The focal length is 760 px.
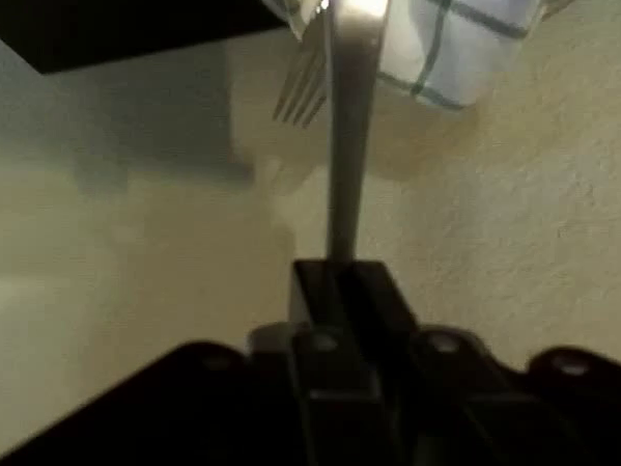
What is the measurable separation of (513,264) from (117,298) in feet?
0.82

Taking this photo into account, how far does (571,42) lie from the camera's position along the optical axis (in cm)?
47.8

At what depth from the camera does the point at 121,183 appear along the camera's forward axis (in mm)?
544

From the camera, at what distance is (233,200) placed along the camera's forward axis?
503 mm

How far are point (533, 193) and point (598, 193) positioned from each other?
3.2cm

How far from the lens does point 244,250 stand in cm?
48.4

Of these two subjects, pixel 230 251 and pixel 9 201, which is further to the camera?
pixel 9 201

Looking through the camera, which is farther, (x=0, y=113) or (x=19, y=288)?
(x=0, y=113)

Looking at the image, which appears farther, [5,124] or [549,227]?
[5,124]

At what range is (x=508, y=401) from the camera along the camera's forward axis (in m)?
0.11

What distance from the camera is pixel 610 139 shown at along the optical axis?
1.456 feet

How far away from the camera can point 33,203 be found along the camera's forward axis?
572 millimetres

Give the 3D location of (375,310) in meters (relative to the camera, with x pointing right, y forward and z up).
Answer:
(0.012, 0.151, -0.015)

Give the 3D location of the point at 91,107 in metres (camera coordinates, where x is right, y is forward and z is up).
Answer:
(-0.174, 0.590, 0.100)

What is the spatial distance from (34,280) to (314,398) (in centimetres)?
47.7

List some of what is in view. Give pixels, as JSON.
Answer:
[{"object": "handle", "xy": [355, 48]}]

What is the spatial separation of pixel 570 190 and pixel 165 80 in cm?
29.3

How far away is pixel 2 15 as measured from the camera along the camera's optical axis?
49.9 cm
